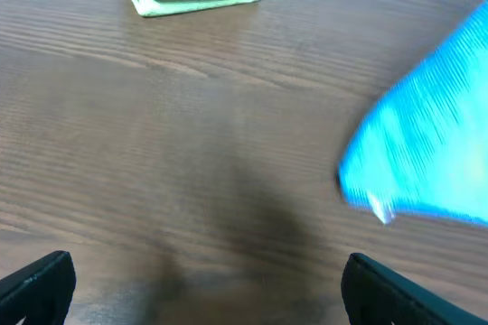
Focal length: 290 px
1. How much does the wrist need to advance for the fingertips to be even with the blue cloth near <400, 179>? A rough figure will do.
About 12 cm.
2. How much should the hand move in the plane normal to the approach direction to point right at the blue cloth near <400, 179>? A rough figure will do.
Right 15 cm / down 4 cm.
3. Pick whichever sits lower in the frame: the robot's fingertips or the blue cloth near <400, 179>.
The robot's fingertips.
